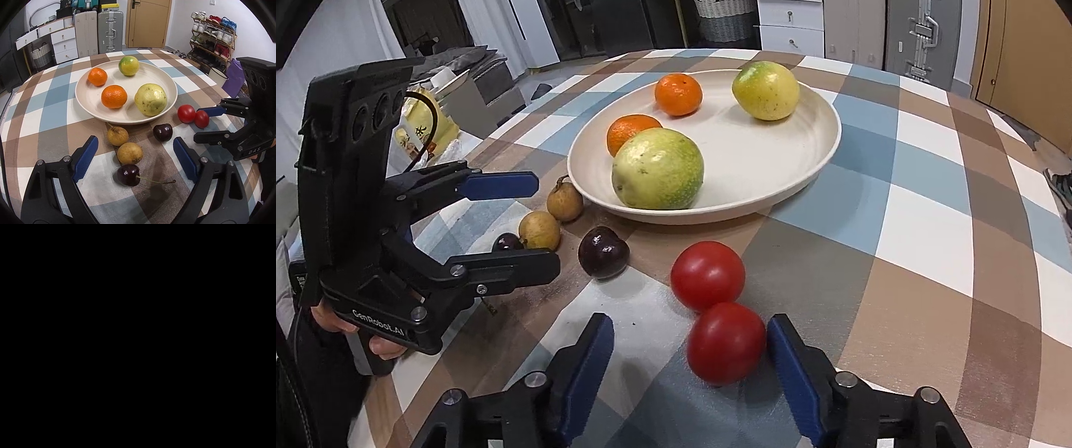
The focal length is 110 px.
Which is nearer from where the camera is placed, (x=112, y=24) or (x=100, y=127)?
(x=100, y=127)

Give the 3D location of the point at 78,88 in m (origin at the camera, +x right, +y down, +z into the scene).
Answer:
(-0.125, -0.043, 0.207)

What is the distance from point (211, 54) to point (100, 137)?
2.012 m

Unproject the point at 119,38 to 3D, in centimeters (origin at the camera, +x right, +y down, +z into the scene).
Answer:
(-23.6, -107.8, 136.9)

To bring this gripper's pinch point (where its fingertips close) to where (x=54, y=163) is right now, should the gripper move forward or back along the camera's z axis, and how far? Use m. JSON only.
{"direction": "back", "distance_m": 0.074}

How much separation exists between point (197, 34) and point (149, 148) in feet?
7.105

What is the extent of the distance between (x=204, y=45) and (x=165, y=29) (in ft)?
4.060

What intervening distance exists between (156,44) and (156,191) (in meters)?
2.807

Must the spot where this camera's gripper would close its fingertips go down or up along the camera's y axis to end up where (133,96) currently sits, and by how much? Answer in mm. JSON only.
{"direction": "up", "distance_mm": 60}

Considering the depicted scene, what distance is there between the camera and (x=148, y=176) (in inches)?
5.16

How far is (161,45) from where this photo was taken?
2.346 meters

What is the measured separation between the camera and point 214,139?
13.2 cm

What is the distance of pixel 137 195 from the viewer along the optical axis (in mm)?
111

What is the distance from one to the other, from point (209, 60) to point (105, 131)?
1925 millimetres

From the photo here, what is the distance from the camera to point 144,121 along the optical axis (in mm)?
163

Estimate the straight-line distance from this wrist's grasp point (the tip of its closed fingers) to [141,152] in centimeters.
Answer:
2.7

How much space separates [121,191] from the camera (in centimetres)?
11.3

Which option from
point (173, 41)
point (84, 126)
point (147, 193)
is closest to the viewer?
point (147, 193)

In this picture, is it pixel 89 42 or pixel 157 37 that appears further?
pixel 157 37

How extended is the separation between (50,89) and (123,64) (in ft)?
0.765

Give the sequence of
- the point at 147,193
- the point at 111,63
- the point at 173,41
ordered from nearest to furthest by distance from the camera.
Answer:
the point at 147,193 → the point at 111,63 → the point at 173,41

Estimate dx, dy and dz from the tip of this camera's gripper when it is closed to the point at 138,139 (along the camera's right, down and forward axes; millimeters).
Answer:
(6, 18, 43)

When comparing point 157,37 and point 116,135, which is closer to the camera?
point 116,135

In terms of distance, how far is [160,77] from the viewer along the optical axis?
279 mm

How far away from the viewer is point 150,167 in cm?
14.1

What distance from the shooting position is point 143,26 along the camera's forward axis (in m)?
1.833

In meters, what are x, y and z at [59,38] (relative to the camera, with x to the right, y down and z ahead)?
(-1.147, -1.060, 1.039)
